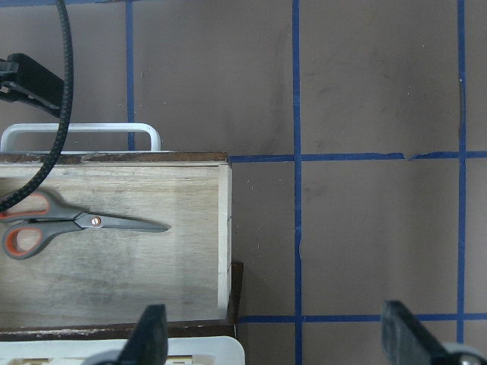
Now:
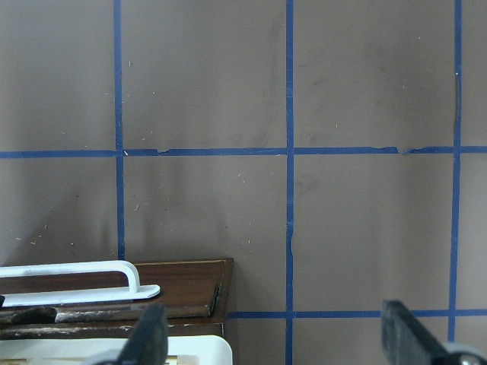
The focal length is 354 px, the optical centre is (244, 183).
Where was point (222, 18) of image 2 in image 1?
[230, 30]
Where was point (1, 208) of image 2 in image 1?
hidden
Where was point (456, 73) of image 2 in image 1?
[460, 79]
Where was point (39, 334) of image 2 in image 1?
[59, 335]
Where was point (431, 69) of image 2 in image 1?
[435, 76]
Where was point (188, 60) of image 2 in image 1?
[198, 71]
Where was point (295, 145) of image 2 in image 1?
[302, 152]
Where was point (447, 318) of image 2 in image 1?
[455, 322]
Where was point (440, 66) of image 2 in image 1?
[444, 73]
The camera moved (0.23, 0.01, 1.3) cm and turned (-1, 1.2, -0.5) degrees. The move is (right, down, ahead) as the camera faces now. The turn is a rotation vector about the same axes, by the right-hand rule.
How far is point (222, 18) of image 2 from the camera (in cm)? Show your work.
Match in image 1: (230, 30)
Lens distortion: small
With the camera's turn undone = (230, 30) rotated by (1, -1.2, 0.5) degrees = (224, 22)
Disparity in y = 22 - 18 = 4 px, too small to triangulate
Estimated depth ≈ 49.7 cm
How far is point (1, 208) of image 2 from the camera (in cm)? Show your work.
Match in image 1: hidden, so can't triangulate
Estimated depth ≈ 51.6 cm
